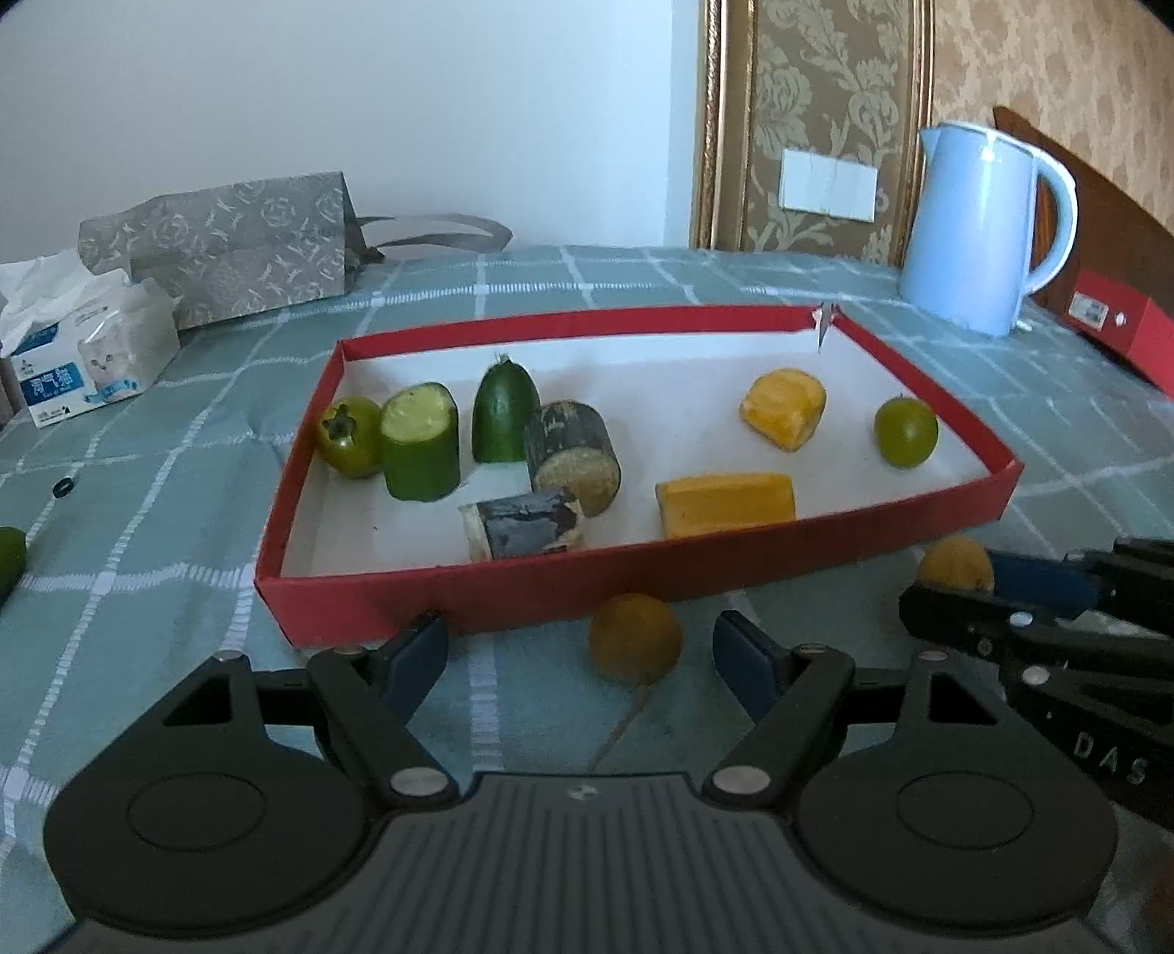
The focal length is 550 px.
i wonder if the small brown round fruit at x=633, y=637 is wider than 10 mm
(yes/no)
yes
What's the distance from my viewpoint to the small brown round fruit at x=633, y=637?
about 149 mm
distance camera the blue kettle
about 445 mm
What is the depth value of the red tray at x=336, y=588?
about 143 mm
